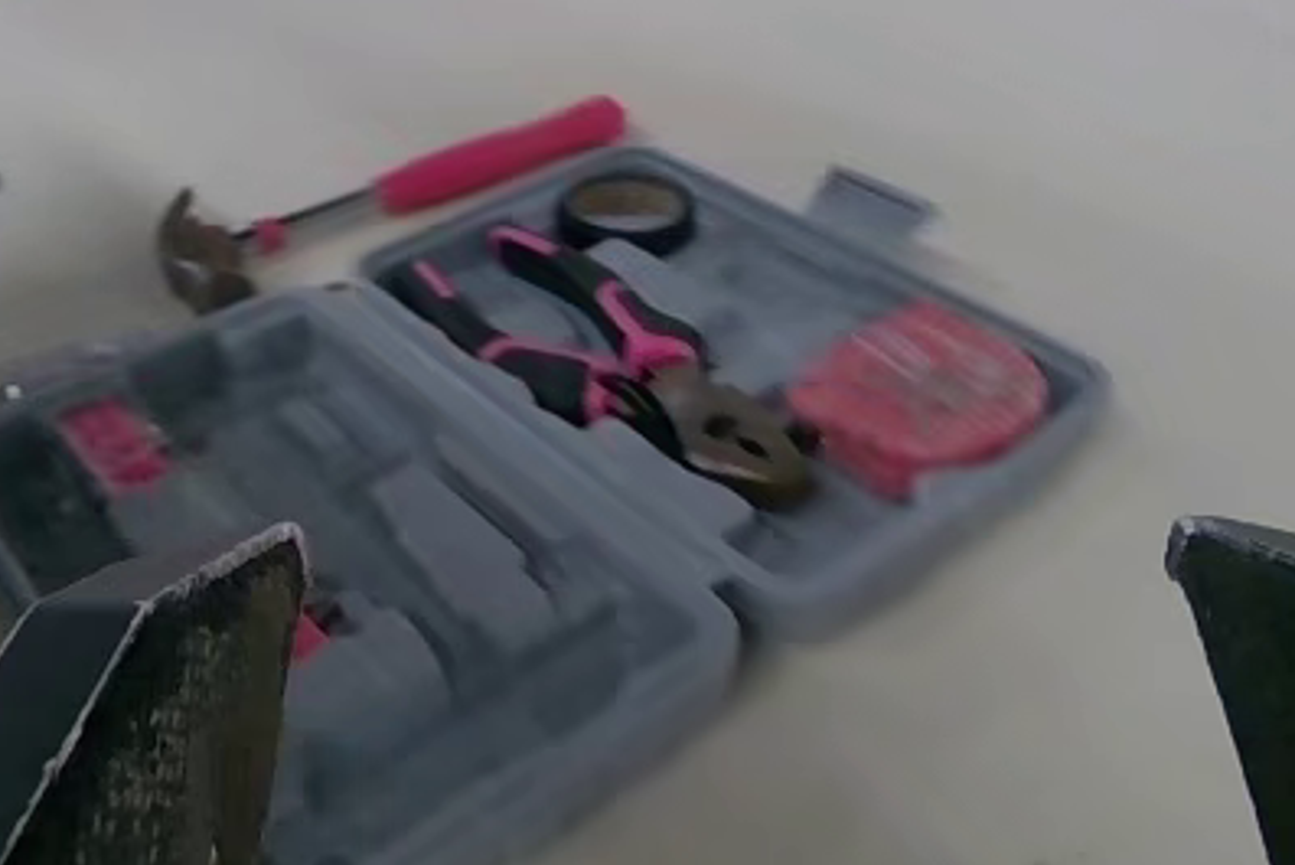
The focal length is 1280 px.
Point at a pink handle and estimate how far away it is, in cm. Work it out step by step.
Position in the image: (510, 151)
Edges: (381, 197), (624, 112)
Size in pixels = √((624 − 381)² + (197 − 112)²) = 257 px
Actual size ≈ 9.8 cm
Depth = focal length × actual size ÷ size in pixels = 1280 × 9.8 ÷ 257 = 48.8 cm
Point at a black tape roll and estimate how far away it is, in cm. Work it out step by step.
Position in the image: (621, 207)
Edges: (559, 215), (693, 215)
Size in pixels = 693 − 559 = 134 px
Actual size ≈ 4.2 cm
Depth = focal length × actual size ÷ size in pixels = 1280 × 4.2 ÷ 134 = 40.1 cm
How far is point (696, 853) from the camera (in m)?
0.245
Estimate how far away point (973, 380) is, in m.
0.320
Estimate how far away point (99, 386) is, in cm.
35.5
